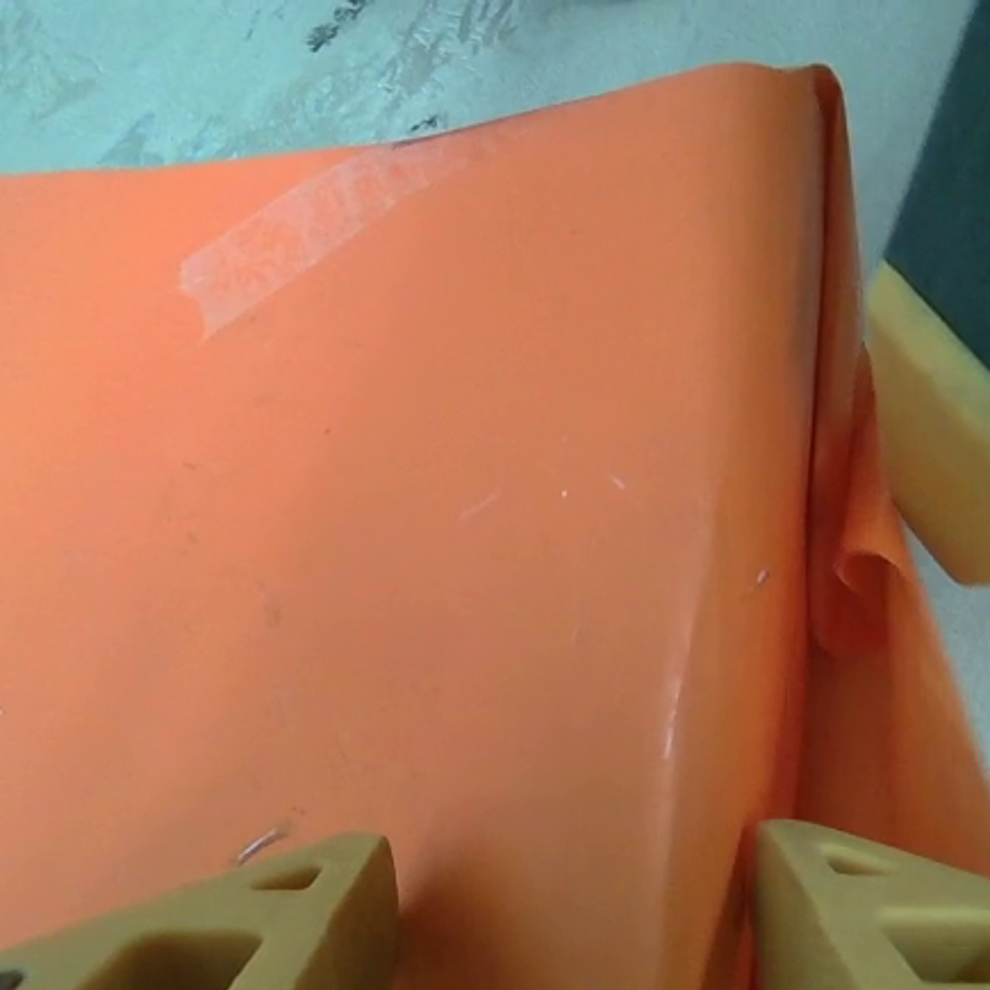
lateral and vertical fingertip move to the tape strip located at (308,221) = Left: 4.2 centimeters, up: 5.6 centimeters.
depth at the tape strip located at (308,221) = 14.2 centimeters.
